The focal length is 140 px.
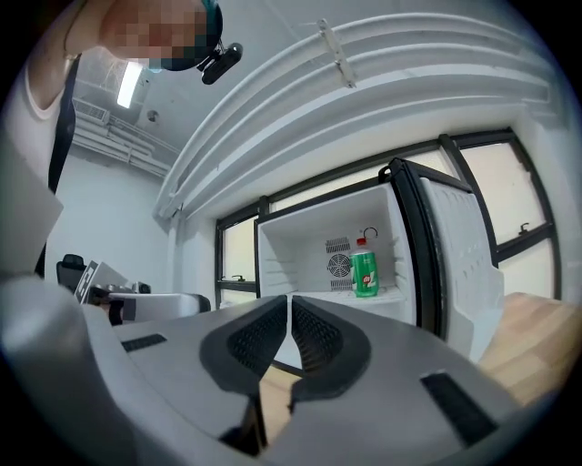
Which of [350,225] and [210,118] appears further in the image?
[210,118]

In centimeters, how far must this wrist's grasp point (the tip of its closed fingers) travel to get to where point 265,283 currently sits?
31.7

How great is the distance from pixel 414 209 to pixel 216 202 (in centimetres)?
168.1

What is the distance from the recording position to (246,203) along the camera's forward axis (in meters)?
1.496

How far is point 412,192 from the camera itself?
18.6cm

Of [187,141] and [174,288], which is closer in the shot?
[174,288]

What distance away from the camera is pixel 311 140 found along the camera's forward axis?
88.9cm

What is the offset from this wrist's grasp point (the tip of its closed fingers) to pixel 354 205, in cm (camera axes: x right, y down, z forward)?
(16.0, -11.4, 21.4)

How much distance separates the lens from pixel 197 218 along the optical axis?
171.8 centimetres

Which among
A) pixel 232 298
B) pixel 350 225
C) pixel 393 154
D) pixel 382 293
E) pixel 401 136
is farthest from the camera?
pixel 232 298

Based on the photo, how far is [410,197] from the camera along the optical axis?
19.0cm

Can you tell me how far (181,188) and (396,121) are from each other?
6.932 feet

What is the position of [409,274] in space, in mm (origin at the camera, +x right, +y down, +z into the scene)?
(213, 81, 198)

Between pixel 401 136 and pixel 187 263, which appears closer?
pixel 401 136

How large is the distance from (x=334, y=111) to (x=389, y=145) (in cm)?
46.3

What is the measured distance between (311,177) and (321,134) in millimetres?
379

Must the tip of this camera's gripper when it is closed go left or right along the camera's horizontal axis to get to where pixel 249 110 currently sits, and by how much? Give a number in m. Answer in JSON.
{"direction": "left", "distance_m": 0.291}

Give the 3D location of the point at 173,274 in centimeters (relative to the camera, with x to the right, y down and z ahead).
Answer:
(-180.9, 67.7, 165.0)

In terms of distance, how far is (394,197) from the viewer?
0.234 metres

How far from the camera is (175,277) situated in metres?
1.683

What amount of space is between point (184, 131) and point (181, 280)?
2.532 m

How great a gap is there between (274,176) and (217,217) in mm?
1158

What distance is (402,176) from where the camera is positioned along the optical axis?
197mm

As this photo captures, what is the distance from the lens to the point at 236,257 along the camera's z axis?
5.157 feet

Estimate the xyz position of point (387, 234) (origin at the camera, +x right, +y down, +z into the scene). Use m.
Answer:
(0.301, 0.014, 0.382)

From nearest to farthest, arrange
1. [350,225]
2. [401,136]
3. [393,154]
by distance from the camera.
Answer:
[350,225], [401,136], [393,154]

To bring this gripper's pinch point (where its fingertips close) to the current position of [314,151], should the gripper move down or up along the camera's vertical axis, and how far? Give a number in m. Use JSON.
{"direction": "up", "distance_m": 0.583}
